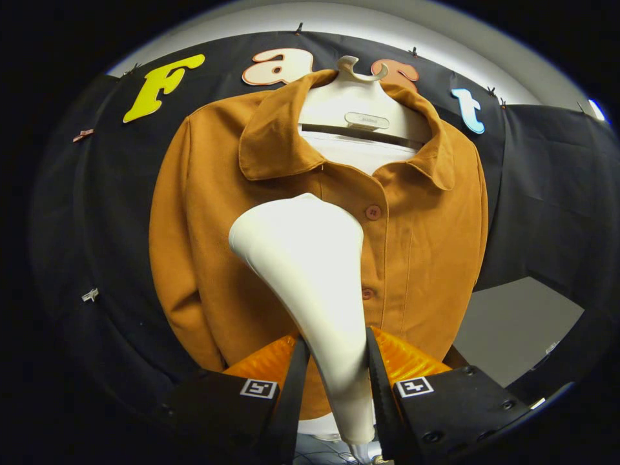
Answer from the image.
[INFO] 3D dist the brown-orange buttoned jacket seen at column 429, row 258 to the surface at column 351, row 113: 20.2 centimeters.
[INFO] the brown-orange buttoned jacket seen at column 429, row 258 camera range: 21.3 centimeters.
[INFO] the surface at column 385, row 120-the surface at column 389, row 338 closer to camera: The surface at column 389, row 338.
[INFO] depth order the surface at column 292, row 276 vs the surface at column 162, row 218 - farther: The surface at column 162, row 218.
[INFO] depth to the surface at column 416, row 165: 18.2 centimeters.
[INFO] depth at the surface at column 474, row 171: 21.1 centimeters.
[INFO] the surface at column 351, row 113 depth from viewpoint: 18.2 centimeters.
